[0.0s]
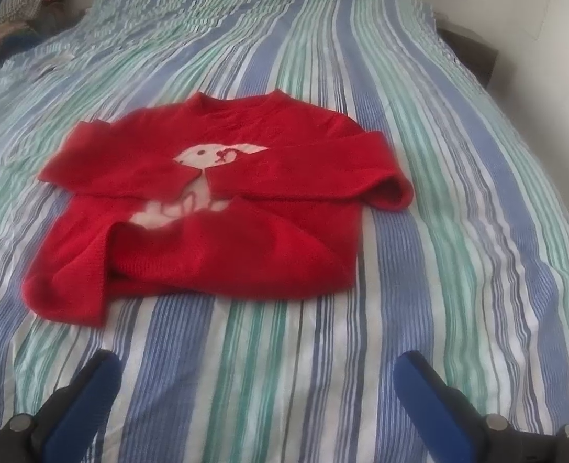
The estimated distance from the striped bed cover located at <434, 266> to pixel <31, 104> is 882 millimetres.
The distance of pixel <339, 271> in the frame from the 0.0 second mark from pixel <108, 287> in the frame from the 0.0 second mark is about 208 millimetres.
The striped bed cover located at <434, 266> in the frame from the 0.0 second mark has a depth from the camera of 309 millimetres.
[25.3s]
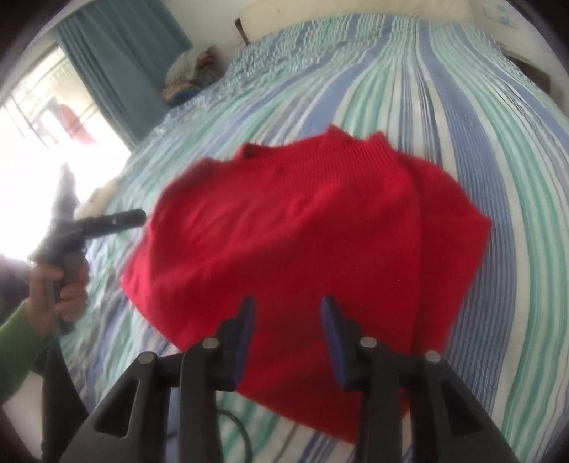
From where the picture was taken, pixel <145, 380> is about 53 millimetres away.
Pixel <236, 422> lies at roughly 118 millimetres from the camera.
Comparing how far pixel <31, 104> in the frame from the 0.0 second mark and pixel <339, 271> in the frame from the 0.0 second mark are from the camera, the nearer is pixel <339, 271> in the frame from the 0.0 second mark.
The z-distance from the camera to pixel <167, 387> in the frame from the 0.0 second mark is 223 millimetres.
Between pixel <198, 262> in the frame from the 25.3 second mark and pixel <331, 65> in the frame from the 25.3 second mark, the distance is 704 millimetres.
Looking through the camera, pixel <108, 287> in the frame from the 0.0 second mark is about 257 millimetres away.
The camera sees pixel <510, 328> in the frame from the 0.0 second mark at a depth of 267 millimetres.
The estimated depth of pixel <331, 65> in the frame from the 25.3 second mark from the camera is 513 millimetres.
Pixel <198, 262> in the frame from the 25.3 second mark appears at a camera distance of 194 millimetres.
